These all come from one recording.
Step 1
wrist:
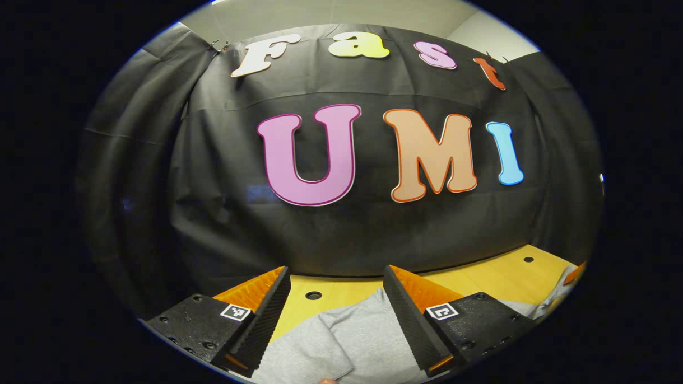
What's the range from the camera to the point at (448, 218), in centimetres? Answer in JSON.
{"answer_cm": 51.5}
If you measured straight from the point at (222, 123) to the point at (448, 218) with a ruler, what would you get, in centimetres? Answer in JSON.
{"answer_cm": 87.6}
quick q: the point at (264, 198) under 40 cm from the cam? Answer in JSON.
{"answer": false}
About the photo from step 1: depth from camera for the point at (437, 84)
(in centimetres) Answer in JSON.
{"answer_cm": 49.9}
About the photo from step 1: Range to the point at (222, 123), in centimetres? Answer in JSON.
{"answer_cm": 50.6}
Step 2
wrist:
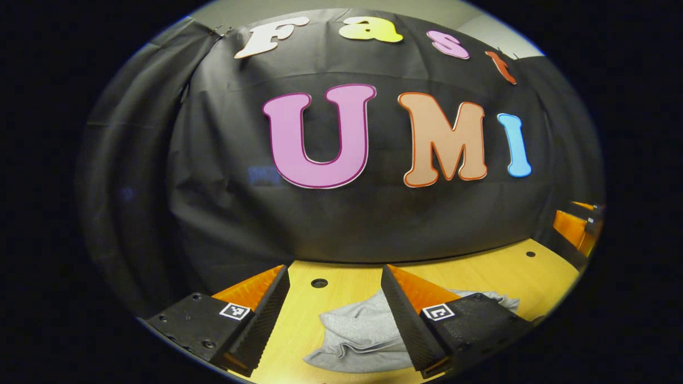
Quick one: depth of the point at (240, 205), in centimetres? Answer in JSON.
{"answer_cm": 46.8}
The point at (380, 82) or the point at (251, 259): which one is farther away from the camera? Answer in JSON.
{"answer": "point at (251, 259)"}
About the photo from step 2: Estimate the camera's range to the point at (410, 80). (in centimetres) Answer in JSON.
{"answer_cm": 39.2}
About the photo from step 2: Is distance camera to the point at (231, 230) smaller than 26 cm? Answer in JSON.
{"answer": false}
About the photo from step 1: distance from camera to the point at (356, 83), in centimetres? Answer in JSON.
{"answer_cm": 51.2}
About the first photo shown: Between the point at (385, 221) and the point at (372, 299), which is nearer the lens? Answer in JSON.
{"answer": "point at (372, 299)"}
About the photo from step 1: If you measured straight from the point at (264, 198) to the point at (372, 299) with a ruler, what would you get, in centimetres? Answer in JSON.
{"answer_cm": 49.1}
